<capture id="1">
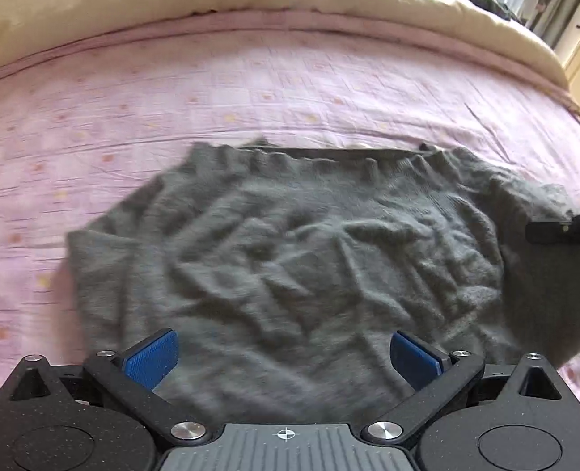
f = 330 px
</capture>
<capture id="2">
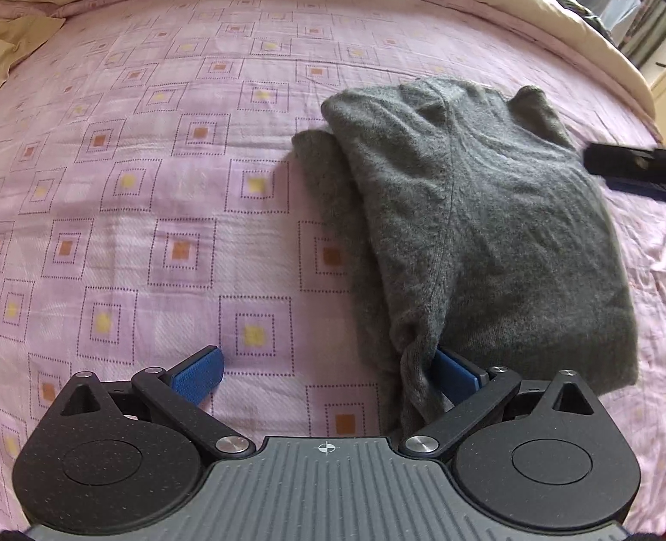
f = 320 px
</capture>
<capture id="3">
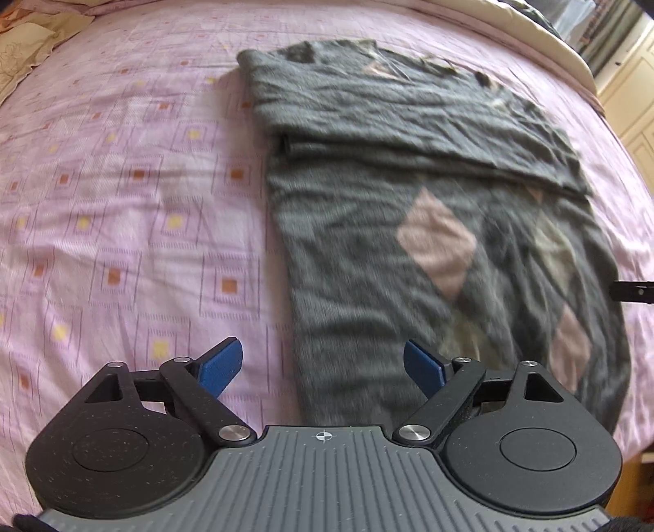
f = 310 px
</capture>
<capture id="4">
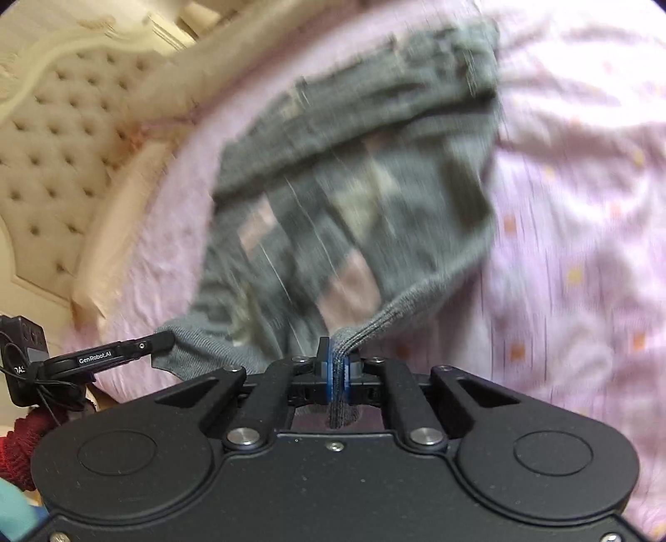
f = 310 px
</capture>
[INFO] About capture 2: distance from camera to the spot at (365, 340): 149 mm
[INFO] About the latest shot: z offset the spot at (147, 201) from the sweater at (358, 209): 545 mm
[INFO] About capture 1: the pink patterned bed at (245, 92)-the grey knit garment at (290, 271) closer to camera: The grey knit garment
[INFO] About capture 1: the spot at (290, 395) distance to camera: 171 mm
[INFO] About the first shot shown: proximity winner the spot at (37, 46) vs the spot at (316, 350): The spot at (316, 350)
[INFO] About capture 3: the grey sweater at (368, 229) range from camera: 200 mm
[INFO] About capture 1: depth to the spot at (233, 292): 201 mm
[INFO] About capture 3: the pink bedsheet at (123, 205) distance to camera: 185 mm
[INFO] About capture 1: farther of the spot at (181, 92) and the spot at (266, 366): The spot at (181, 92)
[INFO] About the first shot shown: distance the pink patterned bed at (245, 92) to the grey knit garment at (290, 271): 230 mm
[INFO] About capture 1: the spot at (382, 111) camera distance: 352 mm
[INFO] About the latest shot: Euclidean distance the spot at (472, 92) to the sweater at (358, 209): 162 mm
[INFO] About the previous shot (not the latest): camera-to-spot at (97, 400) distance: 70 mm
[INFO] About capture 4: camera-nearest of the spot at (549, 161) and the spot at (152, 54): The spot at (549, 161)
